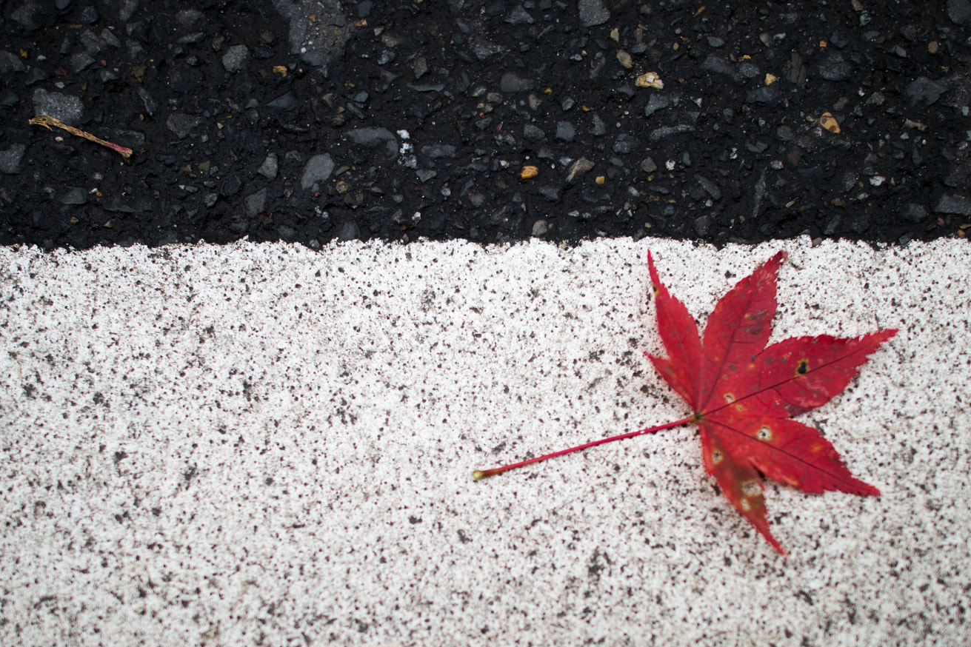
Input: Actual length of the dried leaf fragment, please. (Unit: centimetres) Roughly is fine.
Output: 2 centimetres
Input: Width across the red maple leaf, please.
[A] 6 centimetres
[B] 3 centimetres
Output: [A]
Input: Along whichever side is longest, how long is the maple leaf stem?
[A] 8 centimetres
[B] 4 centimetres
[C] 2 centimetres
[D] 17 centimetres
Output: [B]
